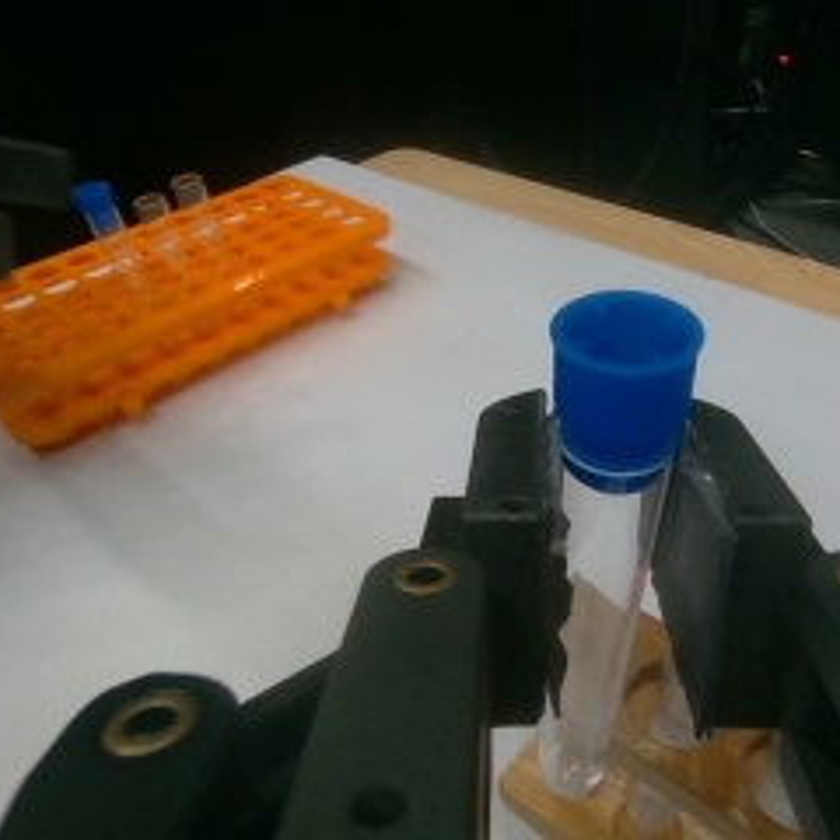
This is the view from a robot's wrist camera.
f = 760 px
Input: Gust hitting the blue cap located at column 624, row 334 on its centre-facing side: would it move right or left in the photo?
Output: Right.
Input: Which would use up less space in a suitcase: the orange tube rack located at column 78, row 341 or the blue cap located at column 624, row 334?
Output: The blue cap.
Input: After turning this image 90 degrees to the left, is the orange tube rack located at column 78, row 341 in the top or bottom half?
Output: Bottom.
